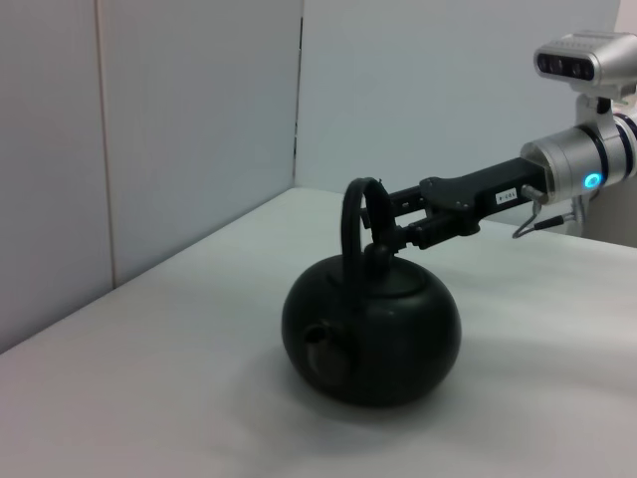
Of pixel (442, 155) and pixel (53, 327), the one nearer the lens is pixel (53, 327).
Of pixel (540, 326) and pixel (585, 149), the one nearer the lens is pixel (585, 149).
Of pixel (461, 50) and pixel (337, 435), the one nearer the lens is pixel (337, 435).
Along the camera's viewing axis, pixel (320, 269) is 0.447 m out.
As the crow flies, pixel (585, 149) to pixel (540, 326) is 0.173 m.
